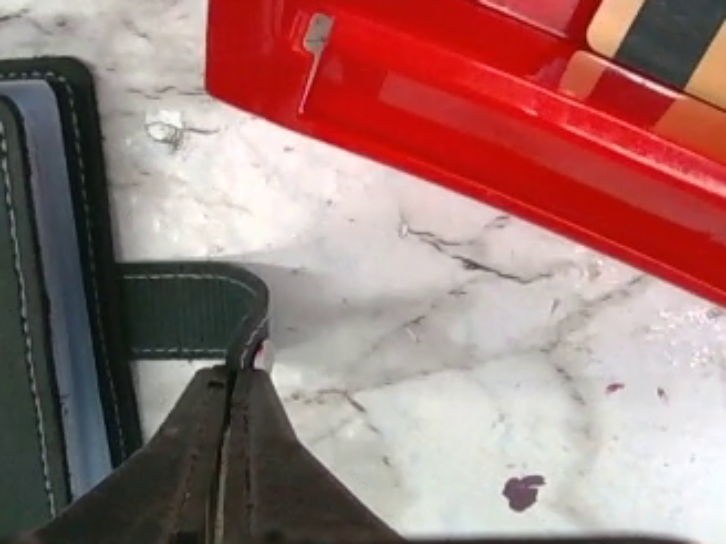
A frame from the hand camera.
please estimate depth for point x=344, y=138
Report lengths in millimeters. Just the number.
127
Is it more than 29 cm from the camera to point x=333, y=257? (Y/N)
N
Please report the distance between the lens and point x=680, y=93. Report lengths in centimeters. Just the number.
14.3
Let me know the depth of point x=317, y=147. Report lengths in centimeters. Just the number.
16.2
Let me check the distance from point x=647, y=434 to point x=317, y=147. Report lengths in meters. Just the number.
0.089
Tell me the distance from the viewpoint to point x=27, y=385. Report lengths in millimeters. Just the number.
151
